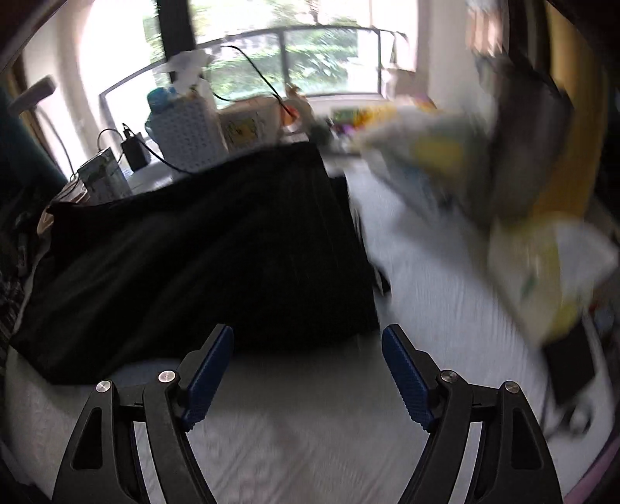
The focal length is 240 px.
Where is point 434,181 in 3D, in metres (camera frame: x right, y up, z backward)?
(0.130, 0.086, -0.208)

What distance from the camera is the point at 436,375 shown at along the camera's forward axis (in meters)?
0.071

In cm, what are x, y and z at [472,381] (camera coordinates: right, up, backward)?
(10.5, -7.3, -11.1)

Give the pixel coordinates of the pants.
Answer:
(202, 256)

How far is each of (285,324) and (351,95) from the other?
7.130 ft

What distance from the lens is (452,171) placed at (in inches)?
6.82

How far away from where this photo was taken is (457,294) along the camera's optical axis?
15.2 centimetres

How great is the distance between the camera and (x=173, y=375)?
68 millimetres

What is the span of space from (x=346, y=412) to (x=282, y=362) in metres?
0.049

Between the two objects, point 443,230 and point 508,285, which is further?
point 443,230

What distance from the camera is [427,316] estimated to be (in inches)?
5.75

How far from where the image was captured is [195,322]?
0.147 m

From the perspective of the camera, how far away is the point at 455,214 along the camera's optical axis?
0.203m

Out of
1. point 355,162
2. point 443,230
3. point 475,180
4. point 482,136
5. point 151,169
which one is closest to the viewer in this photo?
point 482,136

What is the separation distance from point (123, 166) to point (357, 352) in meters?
0.484

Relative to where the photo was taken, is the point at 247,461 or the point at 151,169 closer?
the point at 247,461

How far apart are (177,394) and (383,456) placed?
10.8 centimetres

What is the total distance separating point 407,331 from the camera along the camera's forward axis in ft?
0.467
